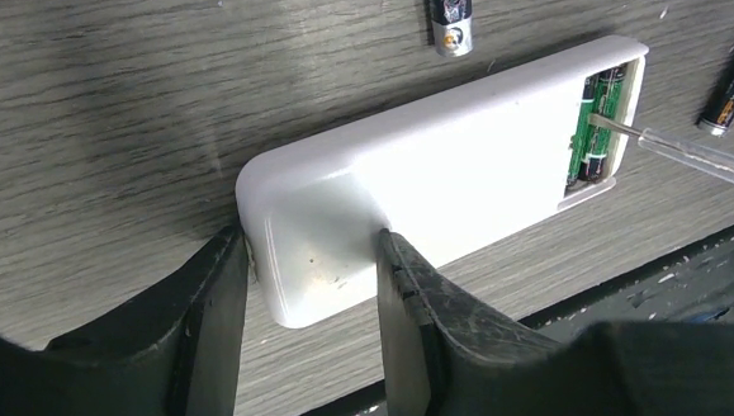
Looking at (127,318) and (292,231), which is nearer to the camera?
(127,318)

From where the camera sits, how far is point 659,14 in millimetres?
184

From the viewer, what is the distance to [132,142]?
4.78 inches

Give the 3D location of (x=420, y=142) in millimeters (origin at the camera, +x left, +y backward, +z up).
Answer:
(-13, -141, 17)

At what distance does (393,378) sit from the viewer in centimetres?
10.6

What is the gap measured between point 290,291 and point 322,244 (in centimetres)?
1.6

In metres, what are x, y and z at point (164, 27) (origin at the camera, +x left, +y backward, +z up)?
(0.043, -0.111, 0.038)

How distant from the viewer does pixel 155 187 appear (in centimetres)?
13.0

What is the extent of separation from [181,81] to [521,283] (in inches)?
6.56

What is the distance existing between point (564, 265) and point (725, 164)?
8.0cm

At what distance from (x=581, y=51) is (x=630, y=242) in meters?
0.13

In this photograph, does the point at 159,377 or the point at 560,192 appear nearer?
the point at 159,377

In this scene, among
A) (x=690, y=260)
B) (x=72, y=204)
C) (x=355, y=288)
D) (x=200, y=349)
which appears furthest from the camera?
(x=690, y=260)

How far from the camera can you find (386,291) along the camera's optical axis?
0.388ft

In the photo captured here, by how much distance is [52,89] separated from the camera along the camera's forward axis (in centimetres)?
10.7

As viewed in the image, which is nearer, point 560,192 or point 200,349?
point 200,349

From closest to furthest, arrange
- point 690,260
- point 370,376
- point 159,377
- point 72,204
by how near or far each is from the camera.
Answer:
1. point 159,377
2. point 72,204
3. point 370,376
4. point 690,260

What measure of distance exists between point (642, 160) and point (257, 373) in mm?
169

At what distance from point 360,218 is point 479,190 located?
39mm

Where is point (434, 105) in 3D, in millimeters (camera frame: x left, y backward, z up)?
(-18, -146, 27)

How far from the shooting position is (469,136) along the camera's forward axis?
0.15m

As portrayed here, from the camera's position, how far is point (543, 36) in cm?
16.5

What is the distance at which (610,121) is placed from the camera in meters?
0.17
